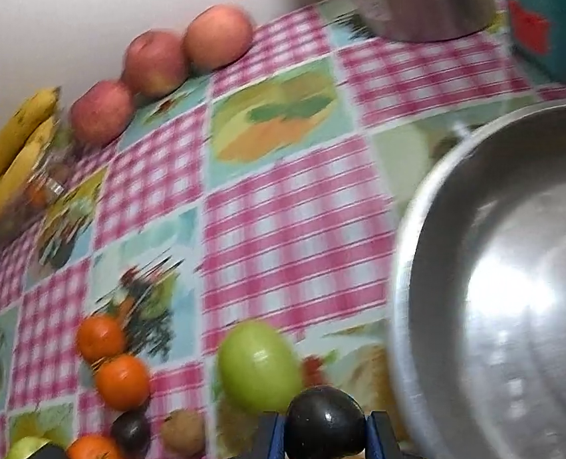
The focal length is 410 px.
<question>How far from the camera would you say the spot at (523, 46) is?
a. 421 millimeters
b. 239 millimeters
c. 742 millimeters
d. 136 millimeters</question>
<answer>b</answer>
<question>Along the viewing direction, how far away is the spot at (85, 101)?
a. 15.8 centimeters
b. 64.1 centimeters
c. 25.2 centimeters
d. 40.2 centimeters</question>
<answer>d</answer>
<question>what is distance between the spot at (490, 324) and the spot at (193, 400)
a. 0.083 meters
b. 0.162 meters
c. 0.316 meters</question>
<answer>b</answer>
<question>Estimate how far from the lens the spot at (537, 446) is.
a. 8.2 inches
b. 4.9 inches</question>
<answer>b</answer>
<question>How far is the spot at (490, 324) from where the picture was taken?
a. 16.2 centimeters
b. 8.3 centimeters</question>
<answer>a</answer>
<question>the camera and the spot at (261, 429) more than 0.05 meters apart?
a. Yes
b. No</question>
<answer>a</answer>
